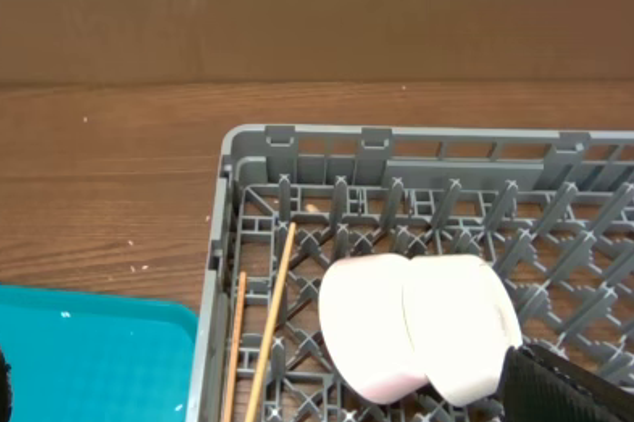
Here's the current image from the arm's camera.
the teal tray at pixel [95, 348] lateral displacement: left: 15.3 cm
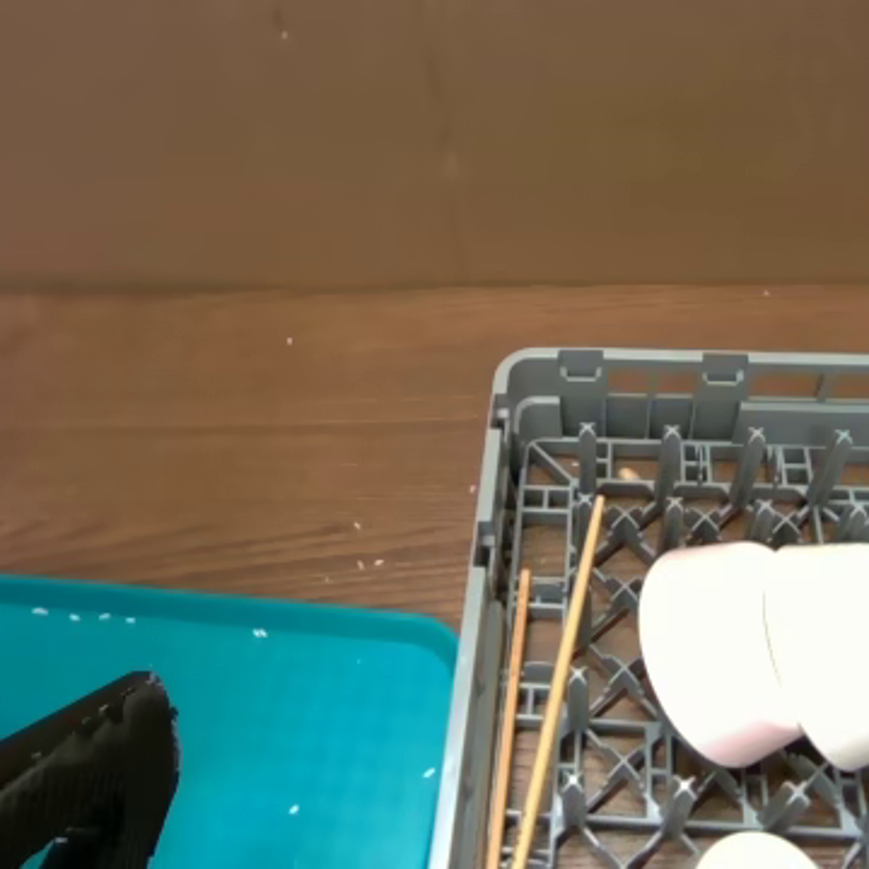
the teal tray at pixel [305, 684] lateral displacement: left: 15.3 cm
